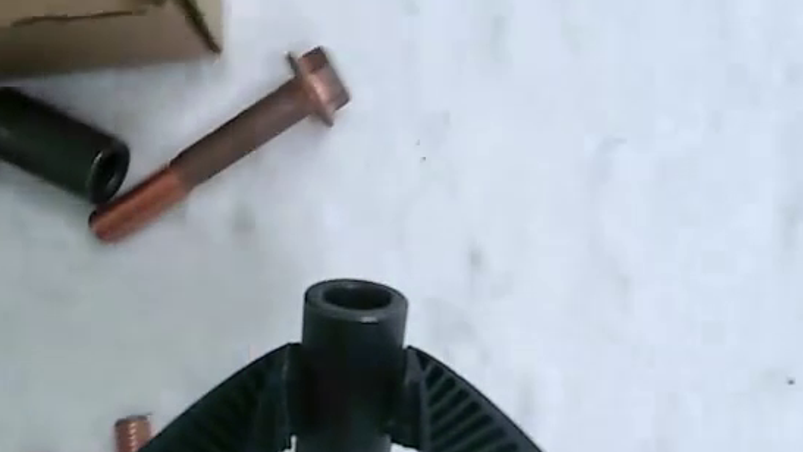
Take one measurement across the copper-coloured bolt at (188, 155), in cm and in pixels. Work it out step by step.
Physical size ≈ 7.1 cm
Opposite edges: (95, 207), (337, 74)
Size in pixels = √((337 − 95)² + (207 − 74)²) = 276 px
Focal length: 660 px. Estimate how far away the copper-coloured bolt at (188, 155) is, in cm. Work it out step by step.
Depth = focal length × physical size / size in pixels = 660 × 7.1 / 276 = 17.0 cm
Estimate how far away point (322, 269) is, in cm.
17.5
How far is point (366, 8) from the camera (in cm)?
17.3
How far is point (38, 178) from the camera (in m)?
0.180
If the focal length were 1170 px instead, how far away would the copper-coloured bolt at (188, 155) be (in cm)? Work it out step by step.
Depth = focal length × physical size / size in pixels = 1170 × 7.1 / 276 = 30.1 cm
